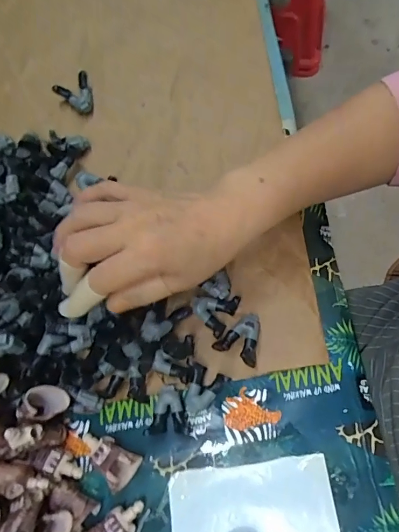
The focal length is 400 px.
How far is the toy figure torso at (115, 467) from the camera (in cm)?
30.6
